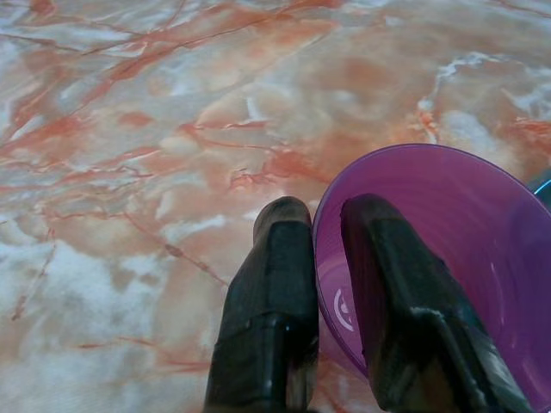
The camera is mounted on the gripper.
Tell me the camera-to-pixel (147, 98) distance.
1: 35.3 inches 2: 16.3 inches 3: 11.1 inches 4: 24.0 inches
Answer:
3
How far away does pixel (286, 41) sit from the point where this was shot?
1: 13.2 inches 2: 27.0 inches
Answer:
1
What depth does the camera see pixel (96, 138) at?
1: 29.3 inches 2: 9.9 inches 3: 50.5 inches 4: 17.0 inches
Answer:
2
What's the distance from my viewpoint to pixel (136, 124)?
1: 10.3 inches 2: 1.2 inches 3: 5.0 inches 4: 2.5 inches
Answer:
1
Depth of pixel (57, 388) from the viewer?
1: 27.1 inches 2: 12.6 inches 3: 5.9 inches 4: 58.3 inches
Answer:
3
